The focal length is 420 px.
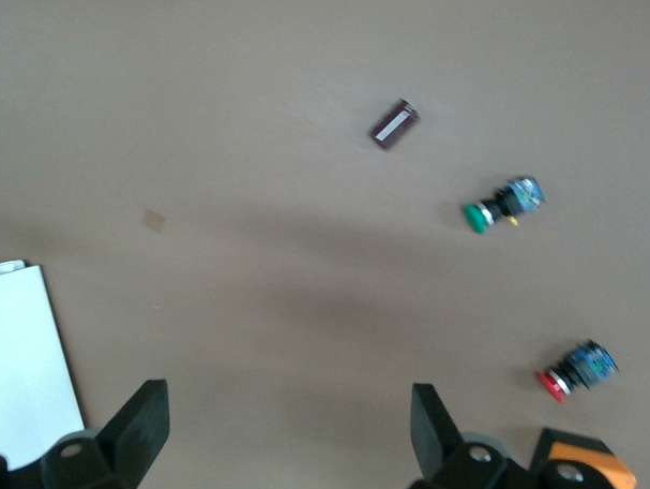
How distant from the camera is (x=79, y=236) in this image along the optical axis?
54.0 centimetres

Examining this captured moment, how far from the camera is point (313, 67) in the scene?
473 mm

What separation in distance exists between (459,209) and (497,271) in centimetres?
8.8

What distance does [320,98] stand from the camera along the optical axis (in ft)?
1.571

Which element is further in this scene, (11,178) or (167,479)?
(167,479)

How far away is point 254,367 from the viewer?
21.69 inches

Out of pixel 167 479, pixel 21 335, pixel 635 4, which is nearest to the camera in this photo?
pixel 635 4

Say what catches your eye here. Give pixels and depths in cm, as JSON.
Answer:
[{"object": "green-capped button", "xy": [500, 207], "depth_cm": 46.0}, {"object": "red-capped button", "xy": [575, 372], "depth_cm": 49.0}]

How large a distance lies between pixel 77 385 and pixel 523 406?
0.606 metres

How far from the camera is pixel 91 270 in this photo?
547 millimetres

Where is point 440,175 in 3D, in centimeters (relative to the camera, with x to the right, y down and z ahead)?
(13.5, -8.0, 48.2)

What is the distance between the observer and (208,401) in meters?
0.567

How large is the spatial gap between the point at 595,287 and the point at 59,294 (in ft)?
2.256

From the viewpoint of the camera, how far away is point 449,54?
17.99 inches

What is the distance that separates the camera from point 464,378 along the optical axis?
52.7 cm

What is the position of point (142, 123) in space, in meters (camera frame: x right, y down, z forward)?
(-0.224, -0.148, 0.504)

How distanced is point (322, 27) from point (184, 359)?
453 mm

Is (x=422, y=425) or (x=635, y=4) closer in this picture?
(x=422, y=425)
